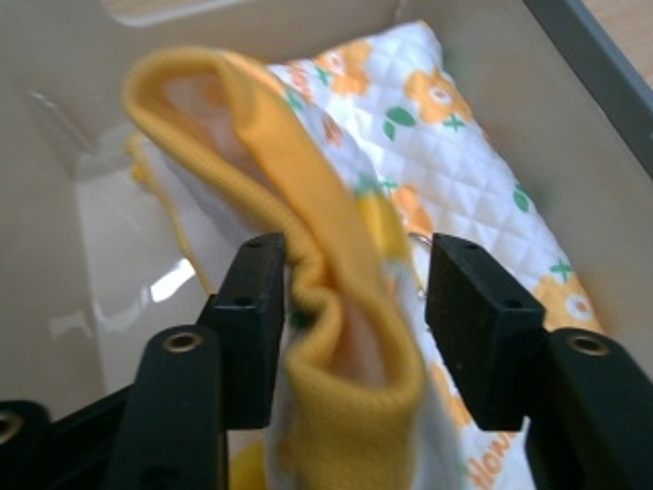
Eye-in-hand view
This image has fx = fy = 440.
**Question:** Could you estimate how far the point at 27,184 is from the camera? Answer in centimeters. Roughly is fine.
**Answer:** approximately 16 centimeters

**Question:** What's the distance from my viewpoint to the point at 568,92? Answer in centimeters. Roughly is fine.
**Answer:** approximately 14 centimeters

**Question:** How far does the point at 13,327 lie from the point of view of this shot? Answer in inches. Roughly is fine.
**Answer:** approximately 5 inches

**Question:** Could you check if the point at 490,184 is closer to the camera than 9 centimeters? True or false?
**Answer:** false

